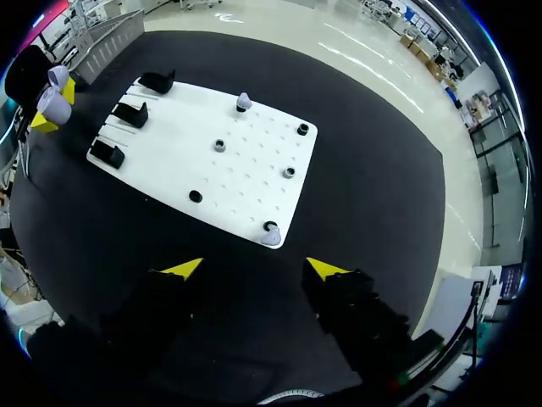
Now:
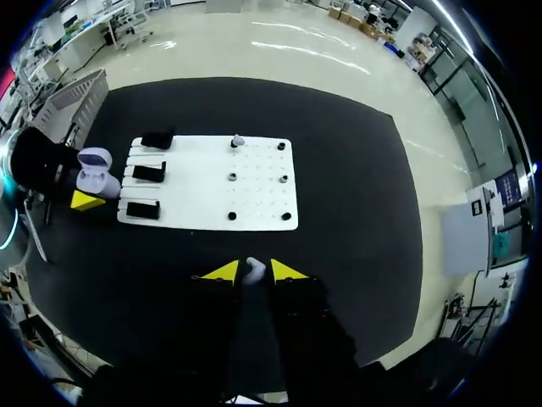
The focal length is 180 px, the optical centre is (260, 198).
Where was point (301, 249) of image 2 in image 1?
[275, 278]
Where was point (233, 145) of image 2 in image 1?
[238, 107]
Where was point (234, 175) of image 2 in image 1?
[222, 143]
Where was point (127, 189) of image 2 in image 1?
[107, 127]
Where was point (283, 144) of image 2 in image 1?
[306, 128]
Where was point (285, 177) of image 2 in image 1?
[292, 171]
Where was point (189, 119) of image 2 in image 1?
[204, 71]
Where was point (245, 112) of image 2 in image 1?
[273, 80]
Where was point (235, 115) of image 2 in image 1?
[258, 80]
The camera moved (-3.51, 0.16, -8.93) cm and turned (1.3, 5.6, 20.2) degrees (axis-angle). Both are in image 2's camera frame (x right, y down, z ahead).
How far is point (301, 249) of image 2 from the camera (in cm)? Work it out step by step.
Same point in image 1: (275, 278)
Lens distortion: too large to triangulate
Depth ~ 26.9 cm
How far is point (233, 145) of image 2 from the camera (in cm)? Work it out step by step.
Same point in image 1: (238, 107)
Lens distortion: too large to triangulate
Depth ~ 28.3 cm
